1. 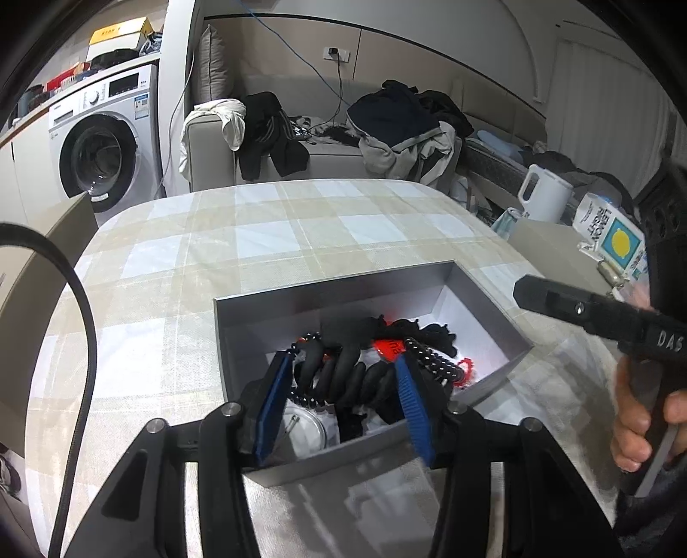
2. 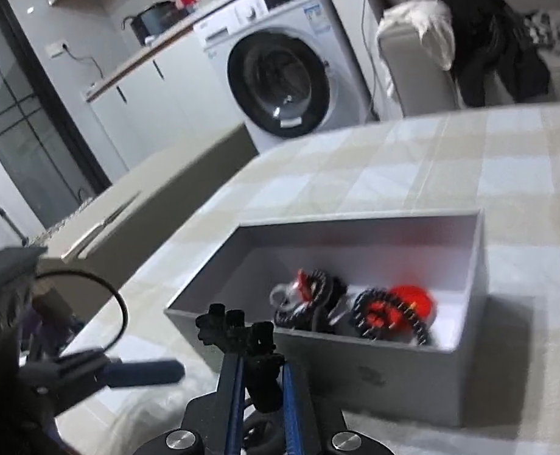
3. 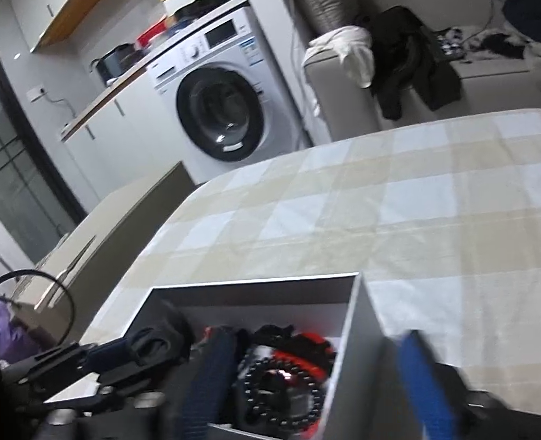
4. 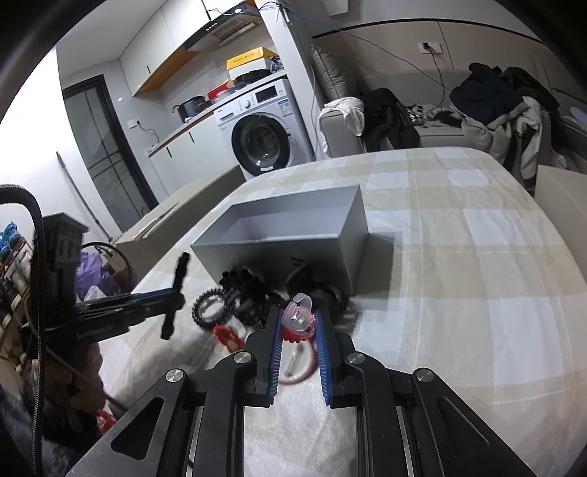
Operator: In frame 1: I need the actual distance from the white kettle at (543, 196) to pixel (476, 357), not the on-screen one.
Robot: ~87.0 centimetres
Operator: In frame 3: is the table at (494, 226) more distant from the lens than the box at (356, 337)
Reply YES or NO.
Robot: YES
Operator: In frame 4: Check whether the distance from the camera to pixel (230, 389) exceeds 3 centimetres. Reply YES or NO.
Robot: YES
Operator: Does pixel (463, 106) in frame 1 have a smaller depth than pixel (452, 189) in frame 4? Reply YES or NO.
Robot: NO
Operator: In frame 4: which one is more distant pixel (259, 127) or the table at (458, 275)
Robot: Pixel (259, 127)
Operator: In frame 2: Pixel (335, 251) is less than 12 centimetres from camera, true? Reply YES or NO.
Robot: NO
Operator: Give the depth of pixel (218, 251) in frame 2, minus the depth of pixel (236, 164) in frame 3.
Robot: -126.3 centimetres
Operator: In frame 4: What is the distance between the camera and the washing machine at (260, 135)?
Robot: ~143.3 centimetres
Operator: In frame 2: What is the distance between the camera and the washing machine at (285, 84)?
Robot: ~152.5 centimetres
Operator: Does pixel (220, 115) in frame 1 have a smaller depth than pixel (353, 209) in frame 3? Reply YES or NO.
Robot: NO
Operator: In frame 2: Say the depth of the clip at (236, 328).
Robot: ~14.2 centimetres
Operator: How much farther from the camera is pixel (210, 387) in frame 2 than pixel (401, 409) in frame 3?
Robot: 9.5 centimetres
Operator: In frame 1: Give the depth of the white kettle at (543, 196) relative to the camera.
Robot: ~68.5 centimetres
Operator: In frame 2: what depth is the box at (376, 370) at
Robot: ~15.6 centimetres
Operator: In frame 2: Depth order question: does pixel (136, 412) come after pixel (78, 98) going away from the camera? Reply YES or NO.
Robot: NO
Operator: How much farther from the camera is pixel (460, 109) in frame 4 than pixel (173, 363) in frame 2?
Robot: 54.3 centimetres
